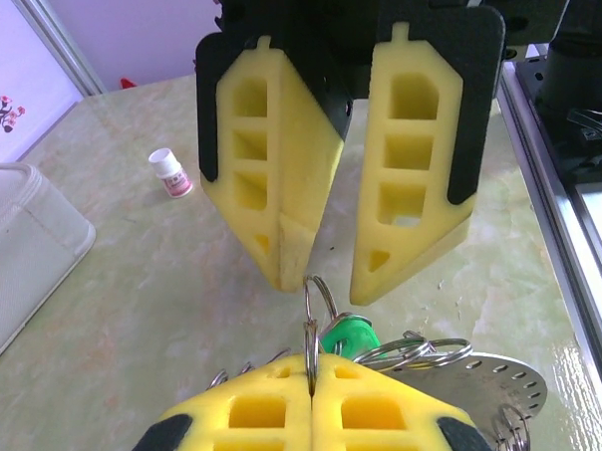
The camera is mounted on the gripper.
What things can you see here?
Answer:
Yellow gripper fingers, metal rings, a perforated metal disc, a small bottle, a white case and a table.
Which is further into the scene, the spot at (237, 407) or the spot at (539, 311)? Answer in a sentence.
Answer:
The spot at (539, 311) is further away.
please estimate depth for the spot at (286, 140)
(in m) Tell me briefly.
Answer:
Approximately 0.104 m.
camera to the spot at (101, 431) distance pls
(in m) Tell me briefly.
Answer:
Approximately 0.273 m.
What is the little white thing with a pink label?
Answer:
It is a small bottle with a white cap.
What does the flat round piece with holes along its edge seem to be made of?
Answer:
It seems to be made of shiny metal.
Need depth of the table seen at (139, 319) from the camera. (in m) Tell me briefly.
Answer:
Estimated at 0.336 m.
